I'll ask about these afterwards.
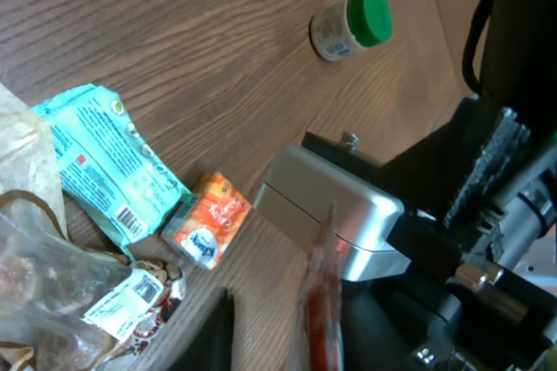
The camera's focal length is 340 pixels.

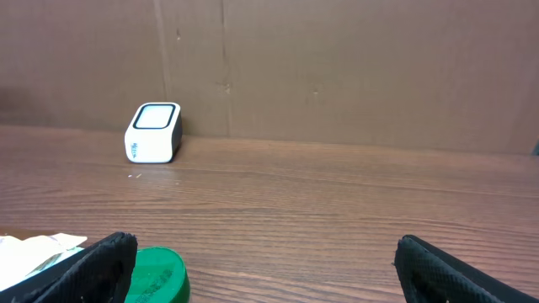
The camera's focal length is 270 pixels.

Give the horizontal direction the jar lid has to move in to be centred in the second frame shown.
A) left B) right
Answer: B
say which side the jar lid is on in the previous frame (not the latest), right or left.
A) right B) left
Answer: A
